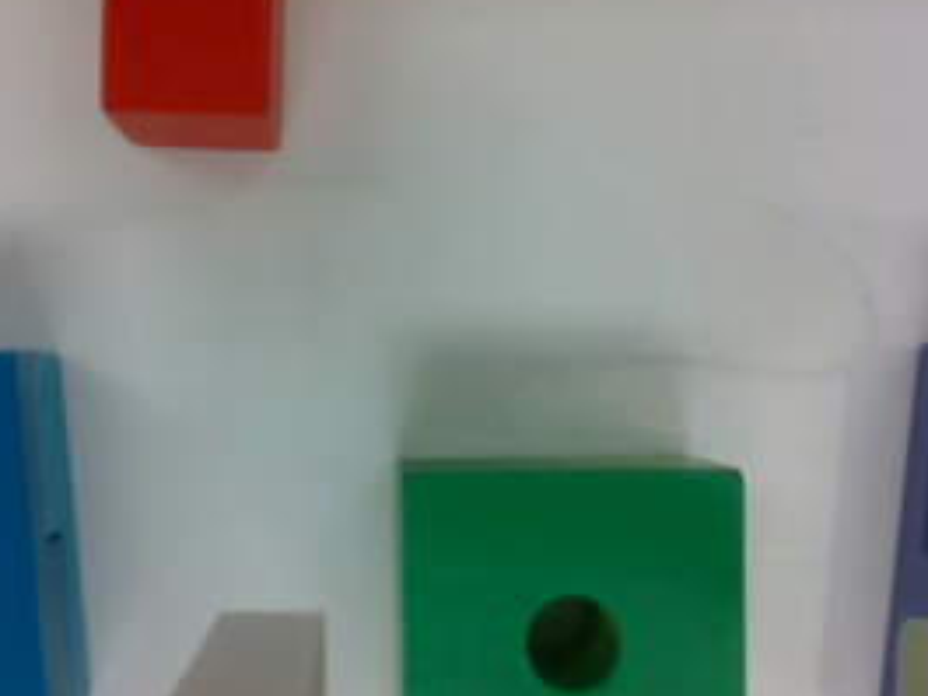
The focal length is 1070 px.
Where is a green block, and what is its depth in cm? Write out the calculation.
Position in the image: (576, 589)
Opposite edges: (404, 624), (744, 624)
Apparent span = 744 − 404 = 340 px
Actual span ≈ 5.9 cm
Distance from the camera = focal length × actual span ÷ apparent span = 1070 × 5.9 ÷ 340 = 18.6 cm
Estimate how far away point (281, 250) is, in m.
0.215
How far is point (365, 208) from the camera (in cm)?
21.5
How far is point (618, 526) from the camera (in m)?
0.188
